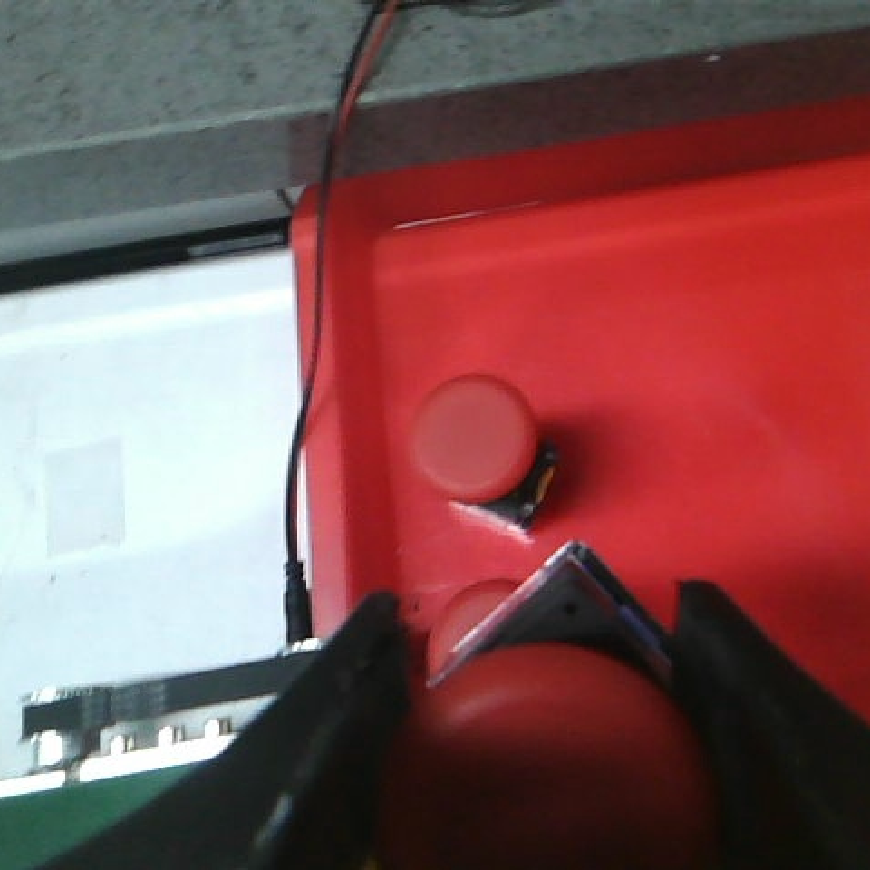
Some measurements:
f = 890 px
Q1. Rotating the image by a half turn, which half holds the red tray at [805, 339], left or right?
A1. left

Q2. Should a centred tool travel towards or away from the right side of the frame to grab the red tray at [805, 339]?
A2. towards

